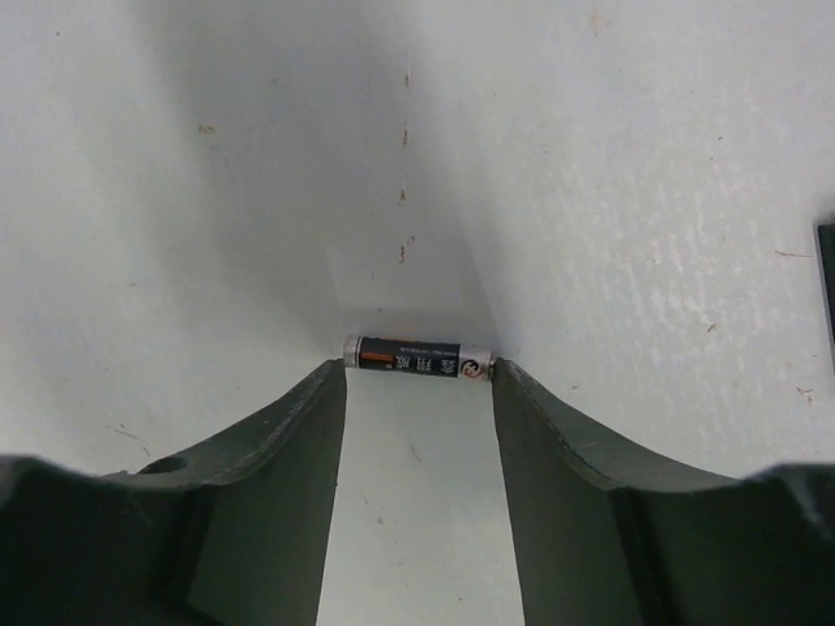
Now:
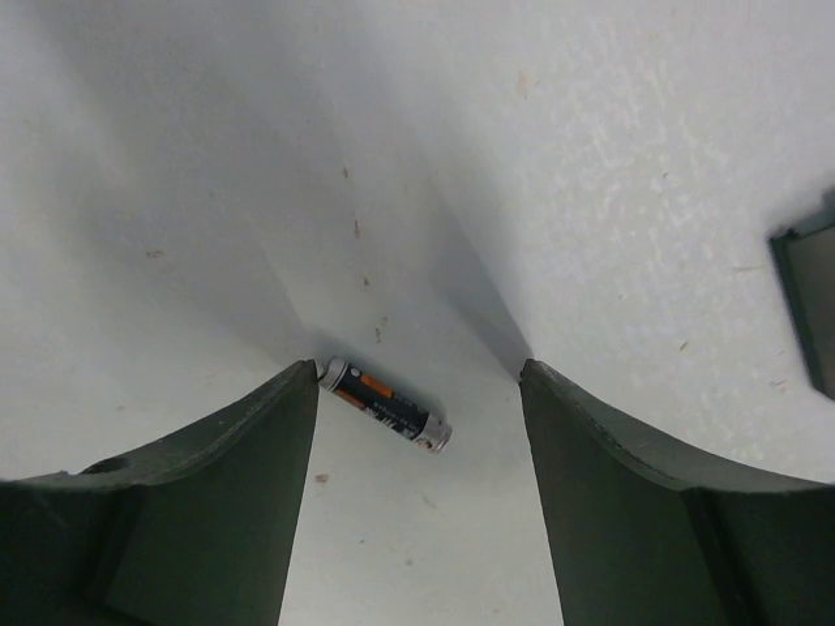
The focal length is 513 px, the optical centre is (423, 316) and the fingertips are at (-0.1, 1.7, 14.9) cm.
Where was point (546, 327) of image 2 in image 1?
[571, 279]
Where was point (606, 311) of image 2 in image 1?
[636, 272]
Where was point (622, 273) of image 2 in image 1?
[661, 235]
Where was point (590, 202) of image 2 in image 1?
[640, 154]
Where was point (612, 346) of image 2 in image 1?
[636, 313]
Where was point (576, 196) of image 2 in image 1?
[626, 144]
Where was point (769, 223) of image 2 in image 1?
[820, 209]
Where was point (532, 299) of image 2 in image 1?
[563, 246]
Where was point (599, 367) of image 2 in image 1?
[619, 334]
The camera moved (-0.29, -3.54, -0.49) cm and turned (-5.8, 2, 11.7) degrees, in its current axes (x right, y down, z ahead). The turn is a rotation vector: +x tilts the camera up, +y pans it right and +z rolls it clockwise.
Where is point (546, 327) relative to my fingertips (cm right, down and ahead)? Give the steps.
Match in image 1: (571, 279)
Lens distortion: small
With the camera's turn undone = (571, 279) rotated by (5.8, -2, -11.7) degrees = (538, 199)
Parallax in y = 199 - 327 = -128 px
Pixels from centre = 199 - 316 = -117 px
Depth = (focal length * move down - pixels from centre * move ahead) / parallax = (513 * (-3.54) - (-117) * (-0.49)) / (-128) = (-1816.02 - 57.33) / (-128) = -1873.35 / (-128) = 14.6 cm
Right of the camera = (x - centre x) * depth / focal length = (546 - 423) * 14.6 / 513 = 3.5 cm
Down from the camera = (y - centre y) * depth / focal length = (327 - 316) * 14.6 / 513 = 0.3 cm
Offset = (right, down, depth) - fingertips = (3.5, 0.3, 14.6) - (-0.1, 1.7, 14.9) = (3.6, -1.4, -0.3) cm
Between the fingers? maybe
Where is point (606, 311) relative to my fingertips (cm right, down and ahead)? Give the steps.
Match in image 1: (636, 272)
Lens distortion: small
With the camera's turn undone = (636, 272) rotated by (5.8, -2, -11.7) degrees = (600, 179)
Parallax in y = 179 - 311 = -132 px
Pixels from centre = 179 - 316 = -137 px
Depth = (focal length * move down - pixels from centre * move ahead) / parallax = (513 * (-3.54) - (-137) * (-0.49)) / (-132) = (-1816.02 - 67.13) / (-132) = -1883.15 / (-132) = 14.3 cm
Right of the camera = (x - centre x) * depth / focal length = (606 - 423) * 14.3 / 513 = 5.1 cm
Down from the camera = (y - centre y) * depth / focal length = (311 - 316) * 14.3 / 513 = -0.1 cm
Offset = (right, down, depth) - fingertips = (5.1, -0.1, 14.3) - (-0.1, 1.7, 14.9) = (5.2, -1.8, -0.6) cm
Between the fingers? no
